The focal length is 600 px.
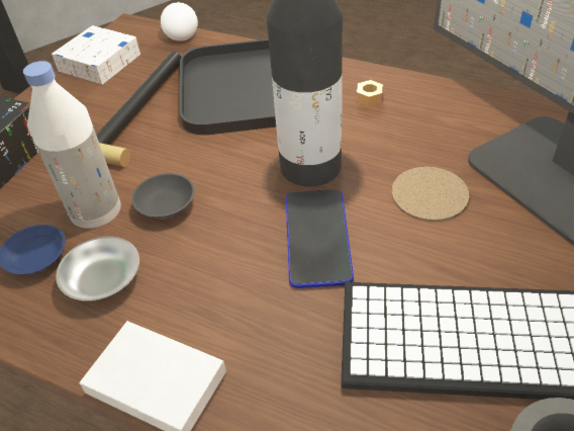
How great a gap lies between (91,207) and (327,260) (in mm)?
312

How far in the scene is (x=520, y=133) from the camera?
87.3 cm

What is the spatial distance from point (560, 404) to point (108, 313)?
48.8cm

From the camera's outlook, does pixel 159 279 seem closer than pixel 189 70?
Yes

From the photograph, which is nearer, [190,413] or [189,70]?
[190,413]

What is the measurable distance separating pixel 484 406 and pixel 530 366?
0.063 m

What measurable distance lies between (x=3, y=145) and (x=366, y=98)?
537mm

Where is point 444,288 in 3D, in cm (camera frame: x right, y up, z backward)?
(17.9, -8.3, -68.5)

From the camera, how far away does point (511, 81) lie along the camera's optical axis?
2.600 meters

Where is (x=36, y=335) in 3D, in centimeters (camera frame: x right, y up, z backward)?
(-28.5, -13.6, -69.3)

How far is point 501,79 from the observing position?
8.578ft

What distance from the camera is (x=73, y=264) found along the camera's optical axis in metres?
0.748

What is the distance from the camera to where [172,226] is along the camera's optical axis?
0.800m

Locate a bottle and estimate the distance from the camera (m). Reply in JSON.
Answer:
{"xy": [306, 71], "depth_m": 0.703}

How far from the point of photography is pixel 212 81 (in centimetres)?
102.5

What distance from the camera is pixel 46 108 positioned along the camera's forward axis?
68.5cm

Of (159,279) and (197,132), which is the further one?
(197,132)

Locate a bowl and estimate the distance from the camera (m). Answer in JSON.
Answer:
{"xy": [163, 195], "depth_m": 0.835}

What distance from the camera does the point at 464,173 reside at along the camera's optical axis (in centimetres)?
83.6
